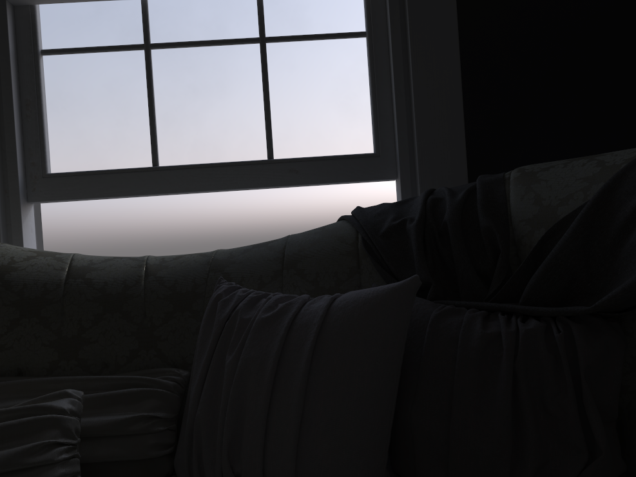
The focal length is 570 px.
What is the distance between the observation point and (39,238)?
246 cm

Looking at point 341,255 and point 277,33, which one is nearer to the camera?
point 341,255

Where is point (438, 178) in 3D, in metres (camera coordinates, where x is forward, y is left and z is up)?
(2.05, -0.43, 0.22)

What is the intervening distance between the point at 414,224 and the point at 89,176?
1.28 meters

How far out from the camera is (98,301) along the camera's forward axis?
1.49 meters

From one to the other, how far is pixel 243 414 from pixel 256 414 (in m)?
0.04

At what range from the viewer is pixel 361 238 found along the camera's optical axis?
1.53 meters

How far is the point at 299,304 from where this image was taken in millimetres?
1216

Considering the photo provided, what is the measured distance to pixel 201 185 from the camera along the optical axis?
2110 mm

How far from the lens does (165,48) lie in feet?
7.02

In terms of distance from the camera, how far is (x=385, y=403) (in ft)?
3.62

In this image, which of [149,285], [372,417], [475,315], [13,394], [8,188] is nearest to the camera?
[372,417]

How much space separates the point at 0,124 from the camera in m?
2.06

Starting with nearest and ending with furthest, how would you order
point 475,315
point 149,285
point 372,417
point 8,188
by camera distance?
point 372,417 < point 475,315 < point 149,285 < point 8,188

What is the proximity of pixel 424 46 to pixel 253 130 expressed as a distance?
2.27 ft

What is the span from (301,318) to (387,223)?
451mm

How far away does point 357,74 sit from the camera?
2.16 meters

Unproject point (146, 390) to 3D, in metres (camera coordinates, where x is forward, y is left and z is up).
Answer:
(1.31, 0.39, -0.35)

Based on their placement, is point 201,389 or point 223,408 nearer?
point 223,408

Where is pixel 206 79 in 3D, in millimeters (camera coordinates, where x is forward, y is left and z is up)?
(2143, 416, 593)

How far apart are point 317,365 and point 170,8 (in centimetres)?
161

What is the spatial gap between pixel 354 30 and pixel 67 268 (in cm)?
133

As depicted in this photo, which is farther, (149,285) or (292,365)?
(149,285)
